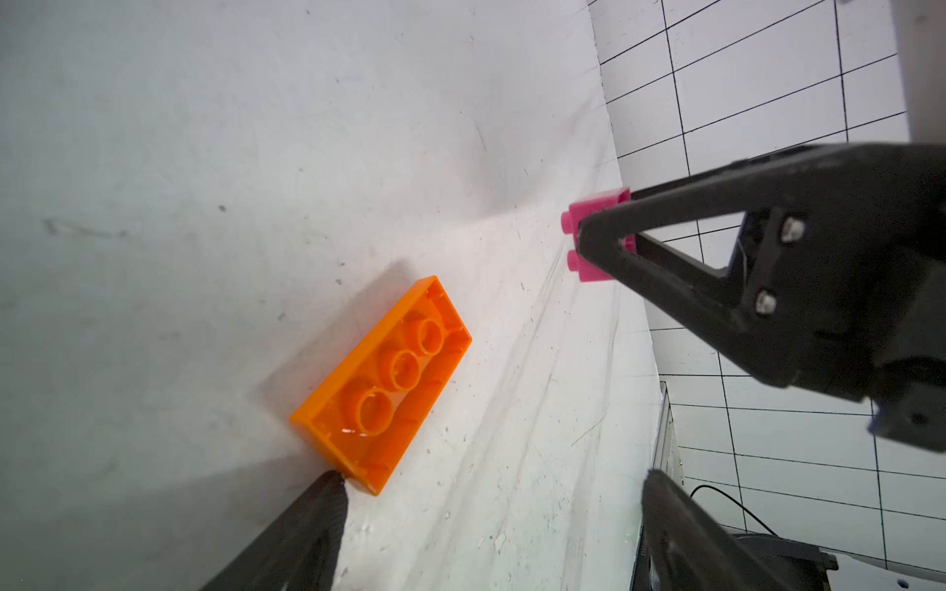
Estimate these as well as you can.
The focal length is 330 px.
Q1. Find the depth of the pink brick at (596, 205). [millimeters]
A1. Approximately 138 mm.

Q2. how about the pink brick at (596, 205), up or down from the tool axis in the gripper cam?
A2. Up.

Q3. Looking through the gripper camera, what's the vertical distance between the gripper's aim line and the orange brick at (381, 385)? [millimeters]
A3. Up 17 mm.

Q4. Given the gripper's current pointing direction, how far ahead of the fingertips is the orange brick at (381, 385)? [millimeters]
A4. Approximately 20 mm.

Q5. What lateral correction lines the TCP up with the orange brick at (381, 385)? [millimeters]
A5. Left 34 mm.

Q6. Is the pink brick at (596, 205) leftward or rightward of the gripper?
A6. Right.

